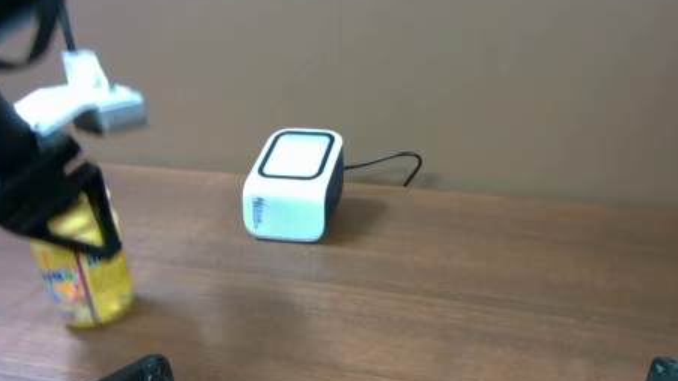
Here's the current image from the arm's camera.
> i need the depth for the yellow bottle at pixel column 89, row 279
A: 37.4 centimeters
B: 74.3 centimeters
A: 37.4 centimeters
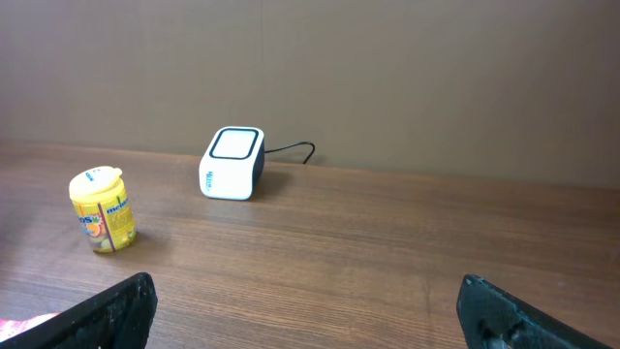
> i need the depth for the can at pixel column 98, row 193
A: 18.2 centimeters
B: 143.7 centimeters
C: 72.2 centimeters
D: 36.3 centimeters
D: 36.3 centimeters
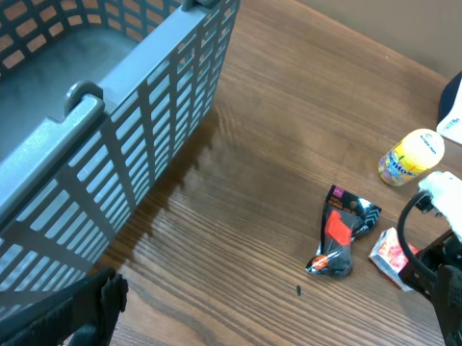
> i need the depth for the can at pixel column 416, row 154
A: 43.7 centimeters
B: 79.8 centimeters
A: 43.7 centimeters
